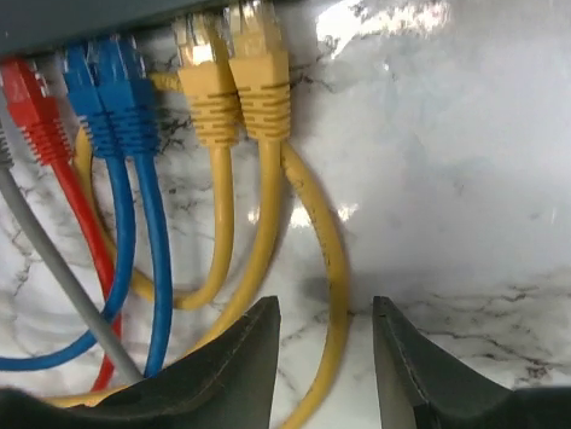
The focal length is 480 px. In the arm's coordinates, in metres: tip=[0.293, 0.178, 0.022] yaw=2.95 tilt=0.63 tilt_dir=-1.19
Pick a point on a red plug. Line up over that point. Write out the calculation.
Red plug: at (33, 109)
Spot straight below the gripper: (332, 299)
Error right in the image: about -0.097 m
Error up in the image: about 0.060 m
Image right, in the arm's axes = (cos(yaw), sin(yaw)) = (cos(2.95), sin(2.95)) = (-0.982, 0.190)
Image up, in the arm's axes = (-sin(yaw), cos(yaw)) = (-0.190, -0.982)
Move = error right * image right + error up * image up = -0.097 * (-0.982, 0.190) + 0.060 * (-0.190, -0.982) = (0.084, -0.077) m
Target = tip + move = (0.293, 0.178) + (0.084, -0.077) = (0.377, 0.101) m
Length of the move = sqrt(0.084^2 + (-0.077)^2) = 0.114 m
Lined up before the move (within 0.02 m)? 0.114 >= 0.02, so no
